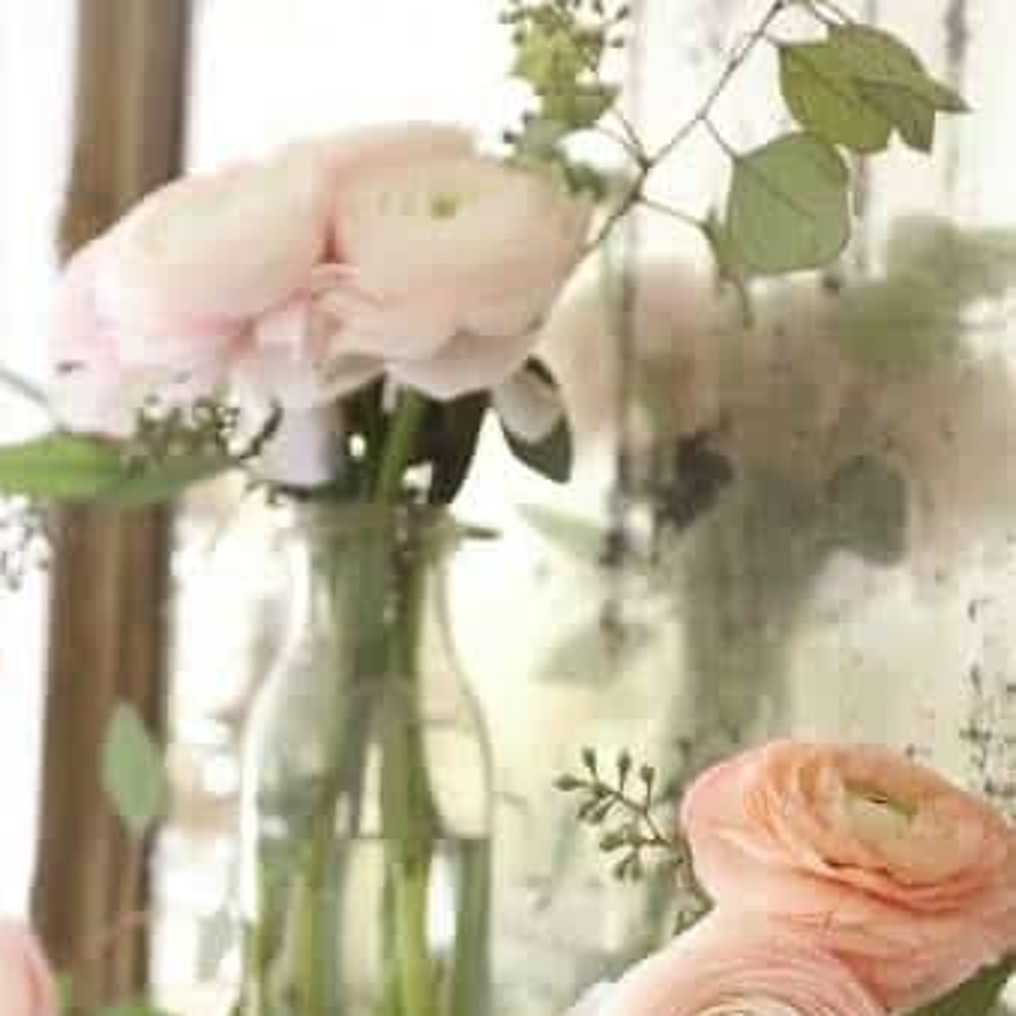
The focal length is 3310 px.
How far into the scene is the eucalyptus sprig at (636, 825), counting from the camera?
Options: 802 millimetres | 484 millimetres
802 millimetres
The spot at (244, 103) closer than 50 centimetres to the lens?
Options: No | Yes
No
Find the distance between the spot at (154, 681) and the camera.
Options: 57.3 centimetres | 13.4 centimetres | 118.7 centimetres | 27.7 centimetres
118.7 centimetres
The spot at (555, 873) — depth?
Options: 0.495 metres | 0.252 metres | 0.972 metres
0.972 metres
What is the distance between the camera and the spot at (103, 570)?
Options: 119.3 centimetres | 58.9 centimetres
119.3 centimetres
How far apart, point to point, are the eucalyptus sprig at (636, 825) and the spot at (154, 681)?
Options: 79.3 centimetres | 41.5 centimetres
41.5 centimetres
